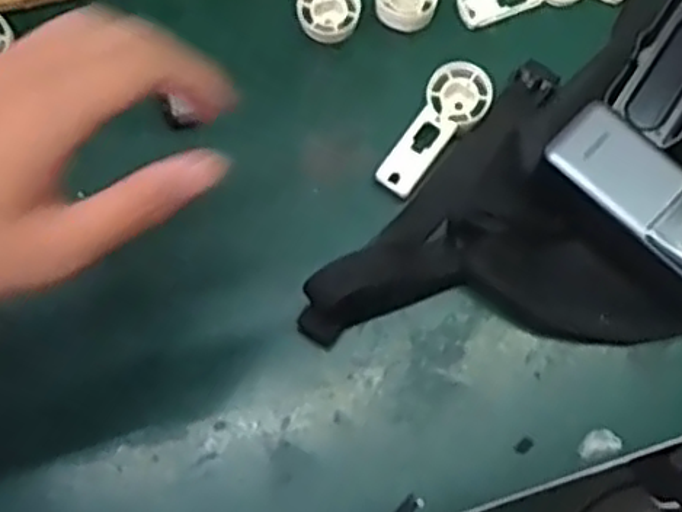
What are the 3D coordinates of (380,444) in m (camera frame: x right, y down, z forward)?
(0.023, 0.109, 0.485)

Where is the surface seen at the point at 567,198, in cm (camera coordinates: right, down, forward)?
(14.3, -3.6, 52.8)

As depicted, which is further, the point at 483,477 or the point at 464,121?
the point at 464,121

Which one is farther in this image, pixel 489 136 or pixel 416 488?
pixel 489 136

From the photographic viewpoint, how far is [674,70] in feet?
1.768

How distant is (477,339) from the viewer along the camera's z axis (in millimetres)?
507

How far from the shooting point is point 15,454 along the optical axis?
0.486 metres

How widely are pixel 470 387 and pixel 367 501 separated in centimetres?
9.0

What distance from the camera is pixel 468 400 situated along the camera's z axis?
496 mm

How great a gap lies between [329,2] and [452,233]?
184mm

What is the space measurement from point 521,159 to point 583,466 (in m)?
0.191

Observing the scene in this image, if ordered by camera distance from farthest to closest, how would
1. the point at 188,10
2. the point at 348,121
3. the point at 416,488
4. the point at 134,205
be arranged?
the point at 188,10 → the point at 348,121 → the point at 416,488 → the point at 134,205

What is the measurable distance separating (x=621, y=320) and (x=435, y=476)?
15.0 cm

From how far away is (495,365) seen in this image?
502 mm

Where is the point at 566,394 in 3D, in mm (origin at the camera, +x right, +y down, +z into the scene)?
(134, 83, 496)

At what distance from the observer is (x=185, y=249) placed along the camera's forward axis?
0.519 m

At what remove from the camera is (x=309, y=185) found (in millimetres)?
529

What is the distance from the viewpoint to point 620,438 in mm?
485

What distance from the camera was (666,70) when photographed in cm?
53.9

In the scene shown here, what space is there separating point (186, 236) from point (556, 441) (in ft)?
0.826

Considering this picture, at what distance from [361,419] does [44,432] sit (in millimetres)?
183

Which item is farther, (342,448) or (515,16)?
(515,16)

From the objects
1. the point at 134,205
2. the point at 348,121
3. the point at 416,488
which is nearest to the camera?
the point at 134,205
